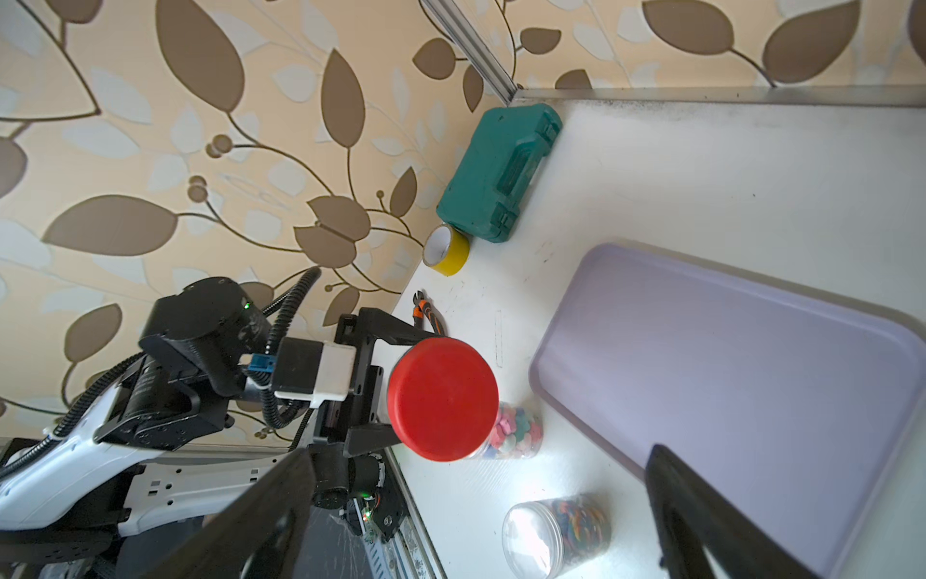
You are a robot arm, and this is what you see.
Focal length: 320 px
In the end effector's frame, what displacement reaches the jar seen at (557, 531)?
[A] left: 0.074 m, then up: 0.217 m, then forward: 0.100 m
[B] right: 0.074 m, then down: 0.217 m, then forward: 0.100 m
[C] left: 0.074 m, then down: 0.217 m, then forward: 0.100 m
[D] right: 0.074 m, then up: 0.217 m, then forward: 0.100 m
B
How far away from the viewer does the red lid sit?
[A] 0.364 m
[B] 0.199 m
B
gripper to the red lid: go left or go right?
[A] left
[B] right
A
